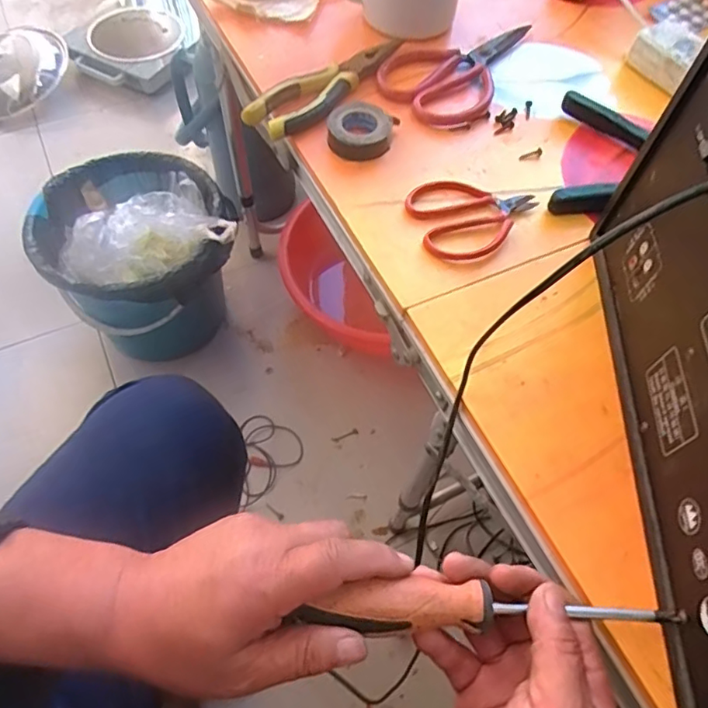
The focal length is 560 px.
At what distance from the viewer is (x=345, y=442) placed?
3.018ft

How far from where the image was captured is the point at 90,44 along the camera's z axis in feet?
4.289

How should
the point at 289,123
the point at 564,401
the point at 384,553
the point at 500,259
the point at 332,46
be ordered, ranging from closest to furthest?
1. the point at 384,553
2. the point at 564,401
3. the point at 500,259
4. the point at 289,123
5. the point at 332,46

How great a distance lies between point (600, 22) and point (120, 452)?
0.636 meters

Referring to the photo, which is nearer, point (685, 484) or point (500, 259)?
point (685, 484)

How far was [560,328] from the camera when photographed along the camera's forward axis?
0.397m

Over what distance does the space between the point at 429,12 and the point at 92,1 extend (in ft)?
4.700

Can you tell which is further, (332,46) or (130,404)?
(332,46)

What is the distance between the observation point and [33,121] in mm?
1317

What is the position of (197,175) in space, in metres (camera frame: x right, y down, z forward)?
(-0.246, -0.280, 0.881)

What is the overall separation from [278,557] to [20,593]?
0.121 meters

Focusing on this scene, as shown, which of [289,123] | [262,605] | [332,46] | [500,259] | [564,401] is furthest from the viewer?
[332,46]

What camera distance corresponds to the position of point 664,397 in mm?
325

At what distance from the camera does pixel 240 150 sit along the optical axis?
0.879 metres

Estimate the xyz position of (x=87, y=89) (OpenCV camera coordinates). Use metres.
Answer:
(-0.631, -0.625, 1.325)

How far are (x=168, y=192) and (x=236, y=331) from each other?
0.274 meters

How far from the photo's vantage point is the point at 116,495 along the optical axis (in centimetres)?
44.4

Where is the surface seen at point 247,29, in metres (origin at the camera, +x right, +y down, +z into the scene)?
(-0.108, -0.327, 0.565)

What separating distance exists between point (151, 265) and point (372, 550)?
66.9cm

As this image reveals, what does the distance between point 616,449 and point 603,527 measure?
53mm

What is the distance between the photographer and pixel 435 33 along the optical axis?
0.559 m

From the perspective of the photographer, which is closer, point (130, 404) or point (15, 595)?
point (15, 595)

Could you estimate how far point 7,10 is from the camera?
1630 millimetres
